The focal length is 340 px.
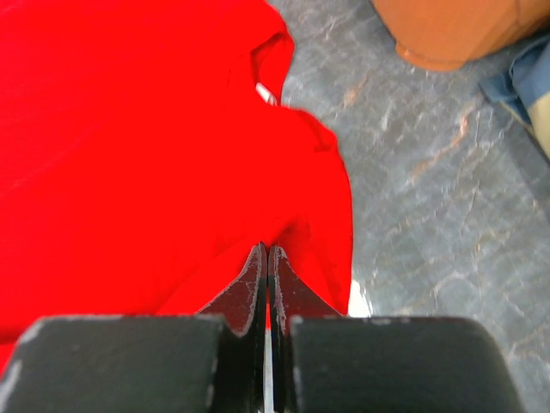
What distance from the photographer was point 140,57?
362 millimetres

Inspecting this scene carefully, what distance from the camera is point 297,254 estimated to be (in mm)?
295

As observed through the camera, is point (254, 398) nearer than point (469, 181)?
Yes

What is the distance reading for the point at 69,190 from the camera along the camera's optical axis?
1.124ft

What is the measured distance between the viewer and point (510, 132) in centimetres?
32.0

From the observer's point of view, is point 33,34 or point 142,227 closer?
point 142,227

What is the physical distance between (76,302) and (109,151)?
0.152 metres

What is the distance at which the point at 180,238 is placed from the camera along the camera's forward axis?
32.2 cm

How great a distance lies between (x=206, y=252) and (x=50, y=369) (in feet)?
0.954

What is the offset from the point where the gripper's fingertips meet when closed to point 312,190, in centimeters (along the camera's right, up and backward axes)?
(3.8, 3.6, -16.4)

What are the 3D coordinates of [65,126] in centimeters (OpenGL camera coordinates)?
(-22.3, 8.7, -35.7)

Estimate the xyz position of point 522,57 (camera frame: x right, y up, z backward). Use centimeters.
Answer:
(22.3, 13.4, -29.7)

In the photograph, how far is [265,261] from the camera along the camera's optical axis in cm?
12.3

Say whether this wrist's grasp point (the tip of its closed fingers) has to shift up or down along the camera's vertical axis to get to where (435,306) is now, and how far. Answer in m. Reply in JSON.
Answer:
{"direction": "down", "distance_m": 0.067}

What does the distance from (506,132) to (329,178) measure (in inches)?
7.03

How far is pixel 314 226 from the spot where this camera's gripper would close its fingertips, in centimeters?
16.0

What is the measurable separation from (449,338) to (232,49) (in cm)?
36.6

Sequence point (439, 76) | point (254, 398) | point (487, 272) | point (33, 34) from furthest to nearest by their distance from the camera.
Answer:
point (33, 34), point (439, 76), point (487, 272), point (254, 398)

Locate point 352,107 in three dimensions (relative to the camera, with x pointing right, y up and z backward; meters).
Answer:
(0.080, 0.100, -0.338)

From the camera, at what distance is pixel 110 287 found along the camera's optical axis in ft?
1.047

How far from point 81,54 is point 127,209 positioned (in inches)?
7.49

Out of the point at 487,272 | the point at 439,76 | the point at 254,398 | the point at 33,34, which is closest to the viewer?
the point at 254,398

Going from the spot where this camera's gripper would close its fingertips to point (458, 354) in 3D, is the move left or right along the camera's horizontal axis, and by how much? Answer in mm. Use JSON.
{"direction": "right", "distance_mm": 20}

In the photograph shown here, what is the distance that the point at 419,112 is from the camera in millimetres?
331

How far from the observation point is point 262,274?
0.110 meters

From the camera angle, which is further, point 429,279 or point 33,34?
point 33,34

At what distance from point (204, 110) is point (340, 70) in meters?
0.147
